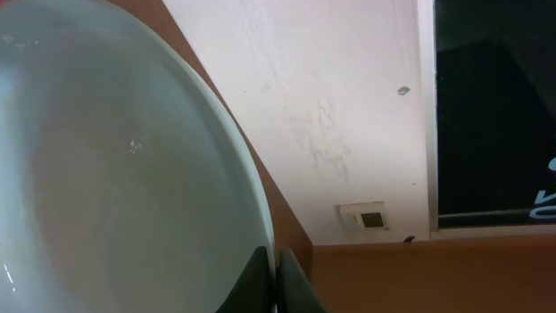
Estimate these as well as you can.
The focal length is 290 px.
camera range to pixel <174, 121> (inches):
3.9
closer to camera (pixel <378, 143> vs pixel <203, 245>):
pixel <203, 245>
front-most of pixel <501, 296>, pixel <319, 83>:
pixel <319, 83>
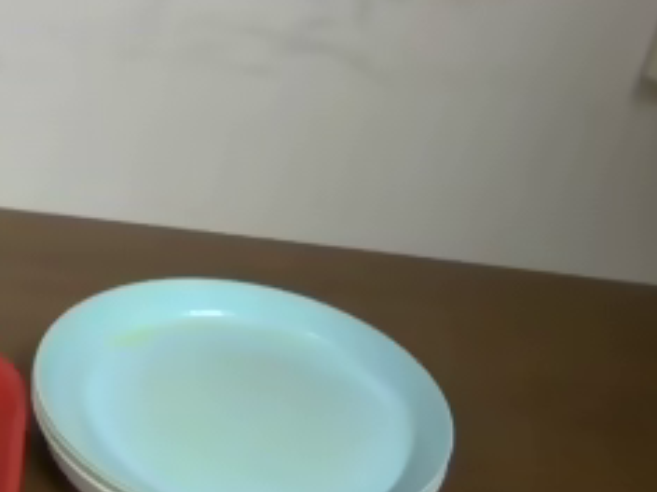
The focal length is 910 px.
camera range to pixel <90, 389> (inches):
15.9
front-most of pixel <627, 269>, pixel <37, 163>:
pixel <37, 163>
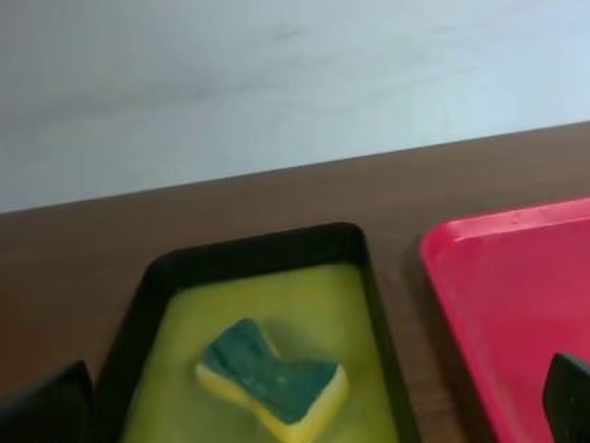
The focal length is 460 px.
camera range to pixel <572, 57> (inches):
21.7
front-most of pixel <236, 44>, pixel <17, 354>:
pixel <17, 354>
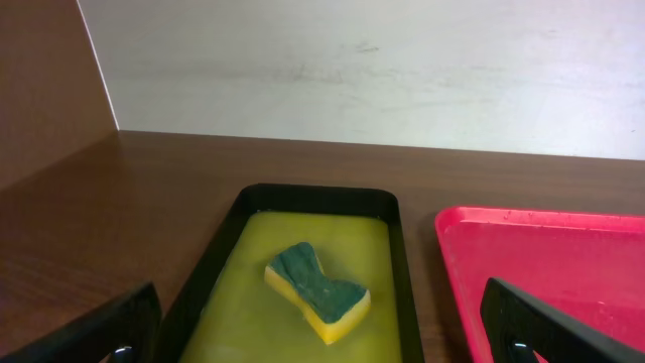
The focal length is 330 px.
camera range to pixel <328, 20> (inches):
21.3
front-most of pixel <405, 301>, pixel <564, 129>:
pixel <405, 301>
